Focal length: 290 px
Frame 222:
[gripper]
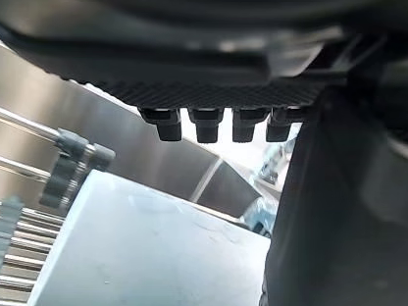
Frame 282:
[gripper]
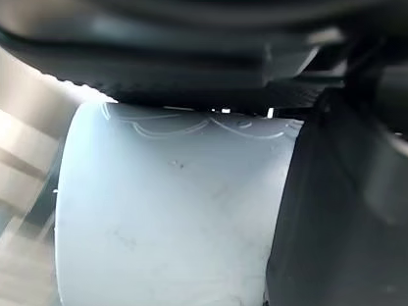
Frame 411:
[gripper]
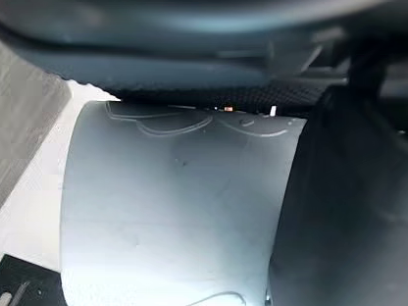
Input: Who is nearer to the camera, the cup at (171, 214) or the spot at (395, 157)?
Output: the spot at (395, 157)
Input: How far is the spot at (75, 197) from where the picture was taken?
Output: 73mm
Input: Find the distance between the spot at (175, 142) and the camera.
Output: 79mm
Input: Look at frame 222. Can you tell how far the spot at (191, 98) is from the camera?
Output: 75mm
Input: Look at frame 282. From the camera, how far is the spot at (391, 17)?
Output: 46mm
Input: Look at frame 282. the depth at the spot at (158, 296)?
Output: 73mm
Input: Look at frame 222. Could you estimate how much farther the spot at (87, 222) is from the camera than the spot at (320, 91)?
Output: 41mm
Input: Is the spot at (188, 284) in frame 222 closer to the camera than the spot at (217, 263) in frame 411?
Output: no
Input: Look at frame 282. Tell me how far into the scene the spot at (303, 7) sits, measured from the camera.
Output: 47mm
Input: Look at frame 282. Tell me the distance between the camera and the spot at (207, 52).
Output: 55mm
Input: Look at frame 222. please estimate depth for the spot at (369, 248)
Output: 46mm
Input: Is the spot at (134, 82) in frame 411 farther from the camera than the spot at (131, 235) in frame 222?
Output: no
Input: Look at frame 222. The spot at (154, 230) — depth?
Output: 103mm
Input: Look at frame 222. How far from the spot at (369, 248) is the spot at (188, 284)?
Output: 70mm
